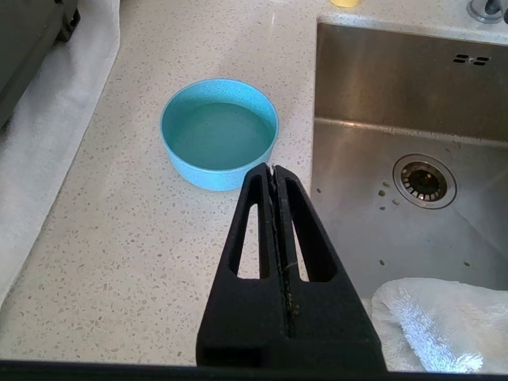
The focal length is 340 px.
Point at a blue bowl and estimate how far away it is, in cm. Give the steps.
Position in the image: (195, 174)
Endpoints: (176, 170), (260, 91)
Size in pixels = √((260 − 176)² + (170 − 91)²) = 115 px
True size ≈ 12.0 cm
Depth = focal length × true size ÷ size in pixels = 340 × 12.0 ÷ 115 = 35.5 cm
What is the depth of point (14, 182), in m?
0.341
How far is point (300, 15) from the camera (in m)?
0.490
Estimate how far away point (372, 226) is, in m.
0.502
